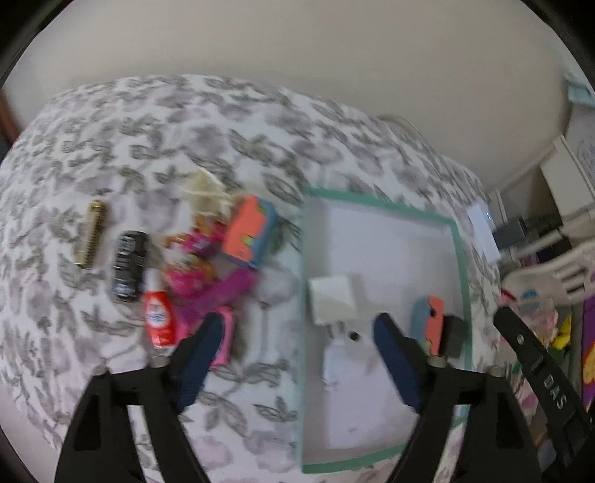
Prompt: What is the distance between the camera and the point at 348,385 (cm)? Number only.
Response: 20.5

Prompt: Which one is deeper in the image, the point at 142,328 or the point at 262,93?
Response: point at 262,93

Prompt: camera to the point at 342,288 longer than camera to the point at 344,203?
Response: No

Prompt: How far is the point at 345,408 from where the picture was taken (cm)? Number only.
Response: 19.6

Prompt: Quick check: how far is the point at 344,203 from the point at 348,385 (cm)? Number only.
Response: 20.3

Prompt: The point at 234,254 — depth (cm)? Number only.
Response: 20.8

